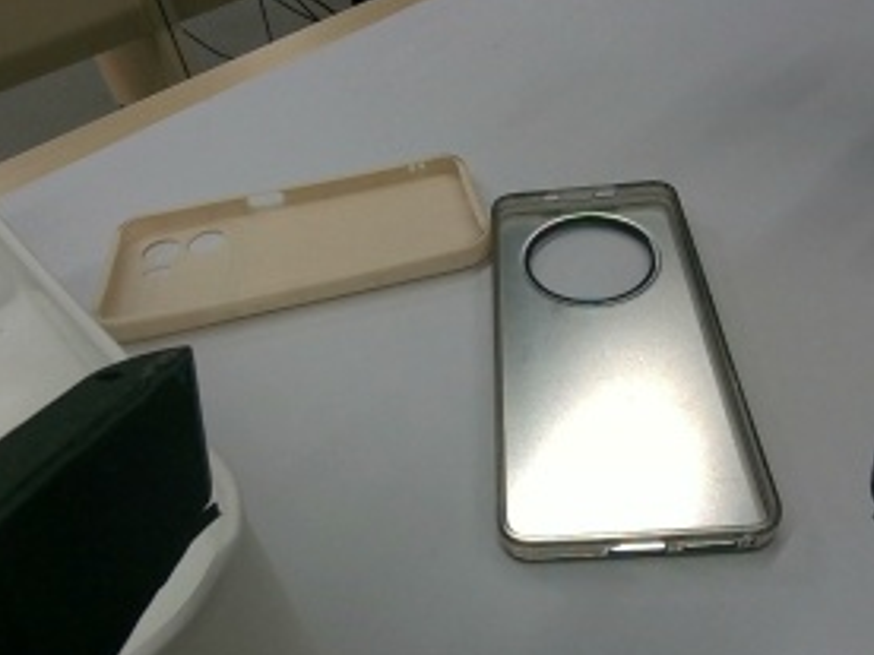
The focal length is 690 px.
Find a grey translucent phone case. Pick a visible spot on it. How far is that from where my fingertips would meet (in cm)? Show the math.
Where the fingertips would meet: at (542, 366), depth ≈ 11.4 cm
Grey translucent phone case: at (631, 457), depth ≈ 21.6 cm
Ahead = object depth - fingertip depth = 21.6 - 11.4 = 10.2 cm
Right of the fingertips ≈ 3.7 cm
Down from the fingertips ≈ 3.5 cm
Straight-line distance = sqrt(ahead^2 + right^2 + down^2) = sqrt(10.2^2 + 3.7^2 + 3.5^2) = 11.4 cm
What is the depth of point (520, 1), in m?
0.522
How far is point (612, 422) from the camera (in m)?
0.226
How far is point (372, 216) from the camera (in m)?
0.328
